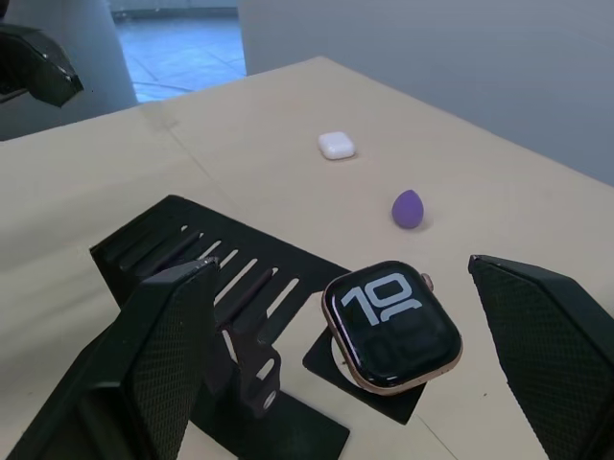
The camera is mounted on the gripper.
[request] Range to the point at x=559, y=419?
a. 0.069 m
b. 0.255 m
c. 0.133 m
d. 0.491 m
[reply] a
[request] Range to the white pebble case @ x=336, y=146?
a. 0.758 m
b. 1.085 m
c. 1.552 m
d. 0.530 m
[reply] d
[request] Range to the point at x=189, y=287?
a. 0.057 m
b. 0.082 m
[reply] b
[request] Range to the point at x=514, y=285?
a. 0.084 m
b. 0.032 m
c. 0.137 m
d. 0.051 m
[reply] a
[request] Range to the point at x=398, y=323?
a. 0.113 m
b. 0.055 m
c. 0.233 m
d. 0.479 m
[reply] a
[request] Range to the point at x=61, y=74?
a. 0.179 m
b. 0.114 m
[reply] a
